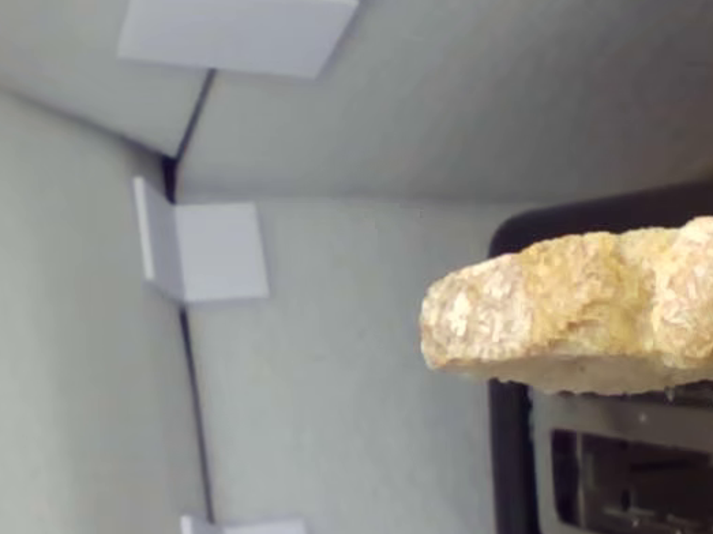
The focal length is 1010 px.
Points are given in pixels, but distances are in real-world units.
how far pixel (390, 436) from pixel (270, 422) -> approximately 9.4 centimetres
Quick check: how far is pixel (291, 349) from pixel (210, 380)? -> approximately 6.9 centimetres
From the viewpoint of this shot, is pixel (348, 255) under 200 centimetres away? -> yes
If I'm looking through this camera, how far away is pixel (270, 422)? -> approximately 71.3 centimetres
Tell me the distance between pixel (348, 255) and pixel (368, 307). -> approximately 4.5 centimetres
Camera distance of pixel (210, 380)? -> approximately 70.8 centimetres
